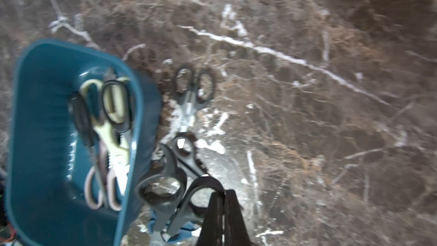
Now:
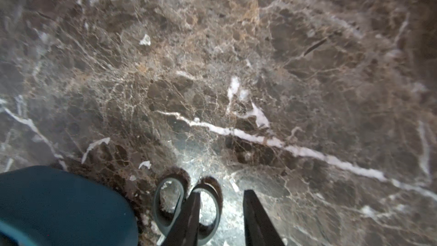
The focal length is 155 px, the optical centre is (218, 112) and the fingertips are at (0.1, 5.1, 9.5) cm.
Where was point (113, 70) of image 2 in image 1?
out of view
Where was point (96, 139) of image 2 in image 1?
[134, 45]
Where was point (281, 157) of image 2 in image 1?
[252, 53]
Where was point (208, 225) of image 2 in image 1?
[205, 99]
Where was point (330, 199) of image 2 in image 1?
[277, 78]
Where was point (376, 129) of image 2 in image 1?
[303, 36]
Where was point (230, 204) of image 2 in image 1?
[220, 84]
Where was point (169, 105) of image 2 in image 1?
[186, 21]
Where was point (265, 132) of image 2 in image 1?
[243, 38]
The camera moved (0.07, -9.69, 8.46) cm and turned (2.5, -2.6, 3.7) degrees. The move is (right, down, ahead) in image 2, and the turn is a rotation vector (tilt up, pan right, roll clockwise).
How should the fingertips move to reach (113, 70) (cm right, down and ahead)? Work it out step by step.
Match in image 1: out of view, so can't triangulate
Depth by eye ≈ 14.0 cm
Right of the camera ≈ -9.5 cm
Down from the camera ≈ -3.5 cm
Offset = (right, down, depth) - fingertips = (-9.5, -3.5, 14.0) - (0.1, 5.1, 9.5) = (-9.6, -8.6, 4.5) cm
If I closed now, would that point be between the fingertips? no
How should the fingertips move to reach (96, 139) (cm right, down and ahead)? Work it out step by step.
Match in image 1: (134, 45)
Lens distortion: small, but non-square pixels can throw off triangulation
Depth by eye ≈ 14.8 cm
Right of the camera ≈ -11.7 cm
Down from the camera ≈ 2.4 cm
Offset = (right, down, depth) - fingertips = (-11.7, 2.4, 14.8) - (0.1, 5.1, 9.5) = (-11.8, -2.7, 5.3) cm
If I closed now, would that point be between the fingertips? no
